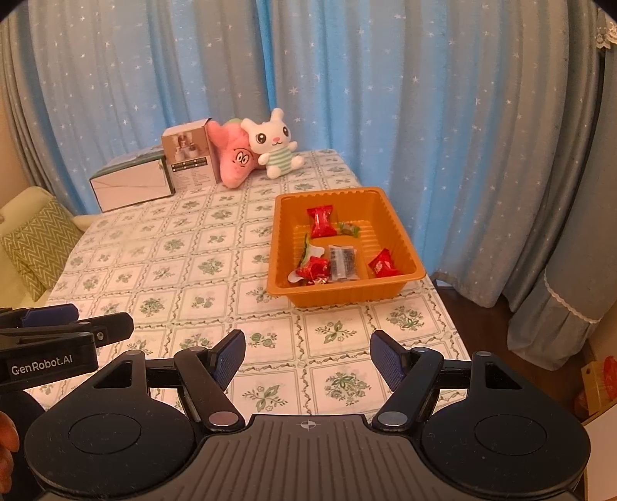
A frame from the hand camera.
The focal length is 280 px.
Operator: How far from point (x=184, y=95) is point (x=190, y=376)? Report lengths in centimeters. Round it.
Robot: 112 cm
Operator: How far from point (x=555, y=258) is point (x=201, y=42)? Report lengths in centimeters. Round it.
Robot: 161 cm
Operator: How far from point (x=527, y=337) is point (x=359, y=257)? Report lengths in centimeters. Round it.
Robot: 110 cm
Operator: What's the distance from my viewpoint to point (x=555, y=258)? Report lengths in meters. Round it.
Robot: 0.88 m
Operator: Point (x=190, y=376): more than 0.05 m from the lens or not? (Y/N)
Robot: Y
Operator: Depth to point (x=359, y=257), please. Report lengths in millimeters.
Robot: 510 mm
